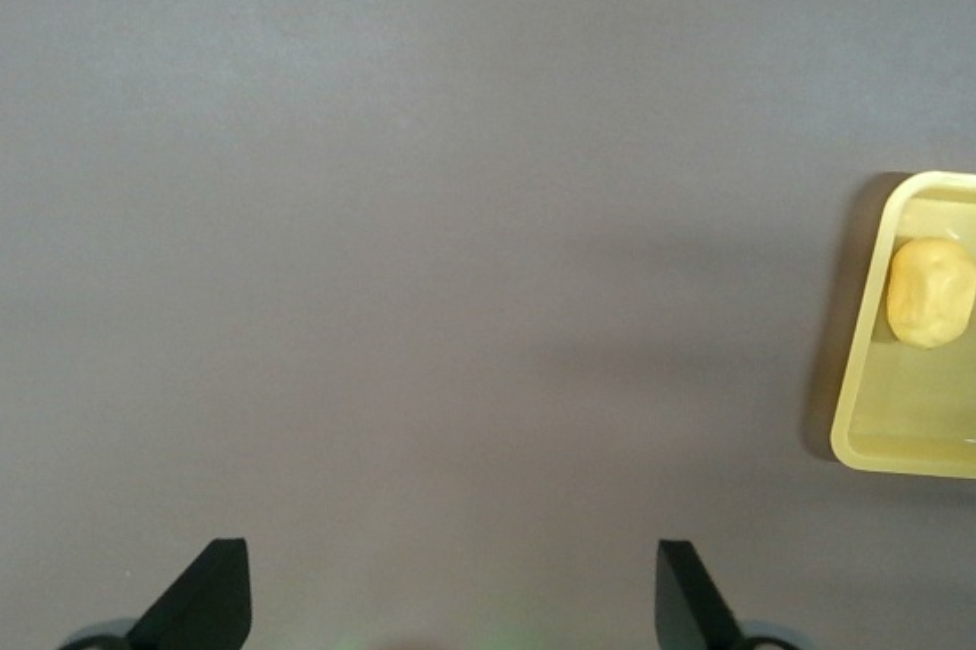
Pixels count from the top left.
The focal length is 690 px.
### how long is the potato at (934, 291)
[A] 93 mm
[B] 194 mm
A

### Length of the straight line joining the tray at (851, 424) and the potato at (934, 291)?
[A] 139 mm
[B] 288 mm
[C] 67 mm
A

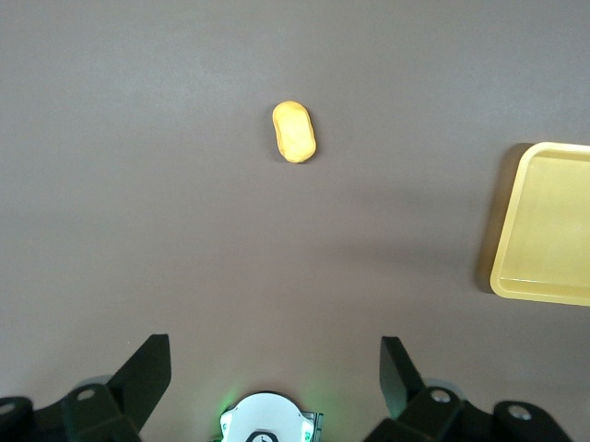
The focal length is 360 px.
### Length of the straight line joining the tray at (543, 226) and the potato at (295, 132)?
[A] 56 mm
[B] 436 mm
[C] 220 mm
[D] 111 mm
B

